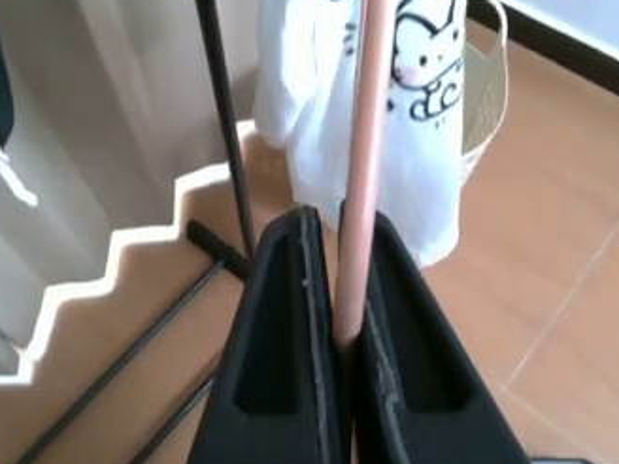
(1) How far off is the spot at (544, 402) from whoever took this picture?
Solution: 1.20 m
(2) Estimate depth: the spot at (83, 204).
Solution: 1.21 m
(3) Need depth of the spot at (83, 438) from the camera.
Solution: 1.20 m
(4) What is the direct line distance between the spot at (14, 291) and the spot at (544, 402)?
Solution: 1.04 m
